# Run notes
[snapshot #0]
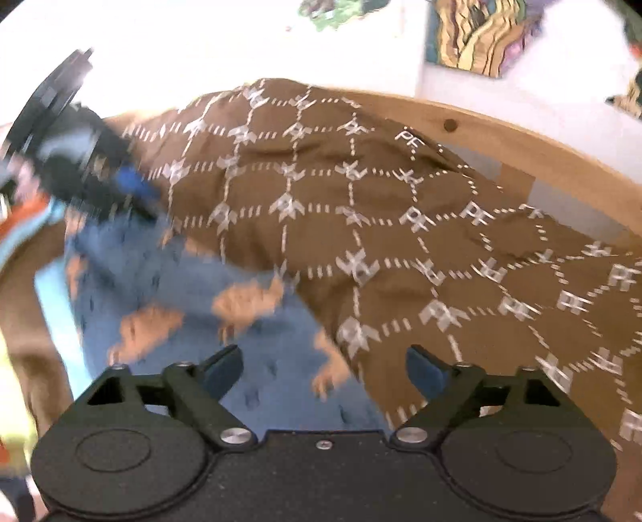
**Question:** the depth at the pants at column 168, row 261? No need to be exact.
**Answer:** 274 mm

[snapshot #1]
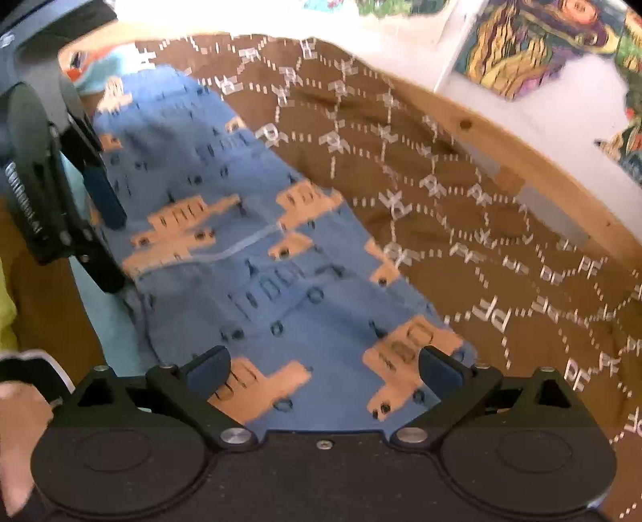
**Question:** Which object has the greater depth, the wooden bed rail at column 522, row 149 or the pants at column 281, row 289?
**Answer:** the wooden bed rail

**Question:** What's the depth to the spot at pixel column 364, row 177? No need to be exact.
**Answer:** 307 mm

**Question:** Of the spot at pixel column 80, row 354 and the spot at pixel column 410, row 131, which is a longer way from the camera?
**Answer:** the spot at pixel column 410, row 131

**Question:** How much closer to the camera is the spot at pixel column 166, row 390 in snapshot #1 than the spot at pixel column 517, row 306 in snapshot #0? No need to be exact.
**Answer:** 155 mm

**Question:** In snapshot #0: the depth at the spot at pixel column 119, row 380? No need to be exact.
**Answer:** 71 mm

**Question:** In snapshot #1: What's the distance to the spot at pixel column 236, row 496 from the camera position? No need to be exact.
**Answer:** 38 mm

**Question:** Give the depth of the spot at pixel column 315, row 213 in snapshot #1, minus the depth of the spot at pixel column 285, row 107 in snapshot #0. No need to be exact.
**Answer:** -120 mm

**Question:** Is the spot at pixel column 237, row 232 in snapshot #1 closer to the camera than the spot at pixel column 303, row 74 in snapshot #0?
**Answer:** yep

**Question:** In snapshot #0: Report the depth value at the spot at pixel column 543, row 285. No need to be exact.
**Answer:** 239 mm

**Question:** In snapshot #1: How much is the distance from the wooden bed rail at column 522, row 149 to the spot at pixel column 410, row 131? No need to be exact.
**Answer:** 184 mm

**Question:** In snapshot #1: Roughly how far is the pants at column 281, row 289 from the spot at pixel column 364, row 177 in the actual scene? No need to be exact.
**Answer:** 169 mm

